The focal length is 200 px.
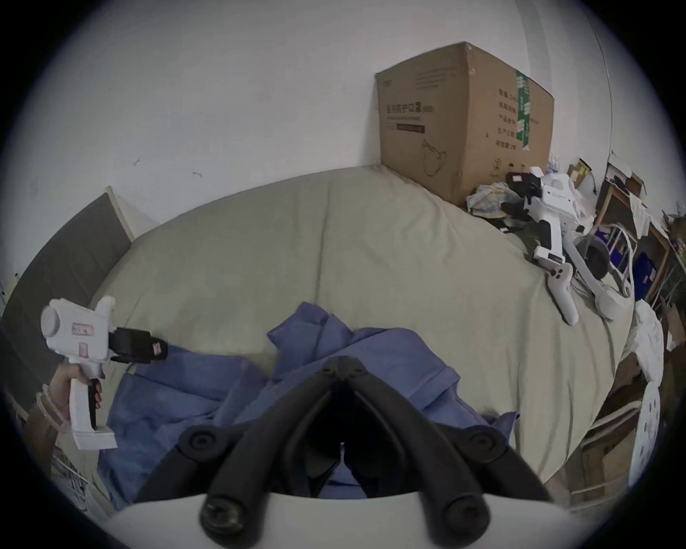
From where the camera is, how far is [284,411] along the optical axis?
0.200ft

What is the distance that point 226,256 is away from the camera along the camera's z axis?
1.382 feet

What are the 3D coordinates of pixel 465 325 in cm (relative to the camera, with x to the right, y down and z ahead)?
(16.6, 6.9, 23.7)

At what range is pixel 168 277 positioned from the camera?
0.392m

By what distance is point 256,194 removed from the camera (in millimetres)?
757

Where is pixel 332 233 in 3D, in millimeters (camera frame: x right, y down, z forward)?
(-22, -90, 435)

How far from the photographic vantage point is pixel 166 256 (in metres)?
0.480

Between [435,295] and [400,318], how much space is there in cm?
7.0

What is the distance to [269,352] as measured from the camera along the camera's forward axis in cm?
23.9

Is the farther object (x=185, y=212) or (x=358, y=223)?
(x=185, y=212)

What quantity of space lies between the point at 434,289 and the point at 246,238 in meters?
0.436

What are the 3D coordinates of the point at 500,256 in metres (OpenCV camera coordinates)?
(0.322, -0.038, 0.332)

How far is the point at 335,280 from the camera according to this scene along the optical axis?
1.067 ft

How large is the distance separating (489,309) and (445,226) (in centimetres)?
23.8

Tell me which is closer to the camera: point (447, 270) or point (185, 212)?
point (447, 270)

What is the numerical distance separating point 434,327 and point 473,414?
4.98 inches

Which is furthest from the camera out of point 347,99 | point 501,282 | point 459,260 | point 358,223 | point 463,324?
point 347,99

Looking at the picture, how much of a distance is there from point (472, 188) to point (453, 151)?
0.393ft

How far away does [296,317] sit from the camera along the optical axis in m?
0.266

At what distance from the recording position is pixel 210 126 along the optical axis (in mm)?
619

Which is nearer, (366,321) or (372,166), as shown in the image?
(366,321)

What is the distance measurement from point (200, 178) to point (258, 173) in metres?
0.299

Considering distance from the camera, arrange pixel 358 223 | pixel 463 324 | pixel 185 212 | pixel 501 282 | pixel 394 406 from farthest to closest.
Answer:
pixel 185 212
pixel 358 223
pixel 501 282
pixel 463 324
pixel 394 406
